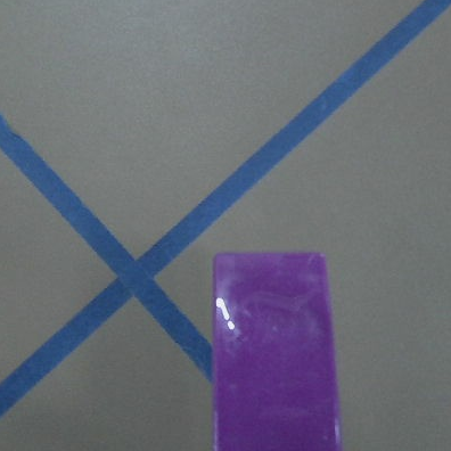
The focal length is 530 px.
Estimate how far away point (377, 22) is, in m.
0.236
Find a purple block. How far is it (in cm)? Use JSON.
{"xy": [276, 390], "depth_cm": 13.5}
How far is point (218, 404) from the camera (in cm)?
13.6
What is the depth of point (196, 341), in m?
0.211
